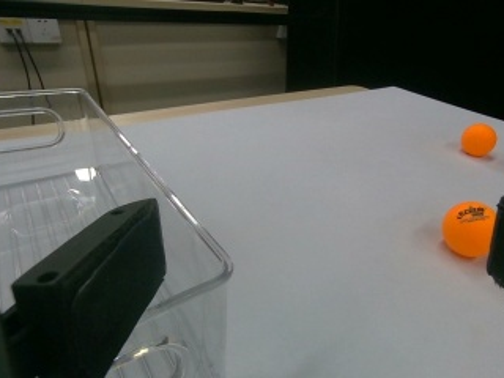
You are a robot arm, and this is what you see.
Operator: How much jaw opening does the orange ball at (479,137) require? Tell me briefly.
Robot: Looks like 4.0 centimeters.
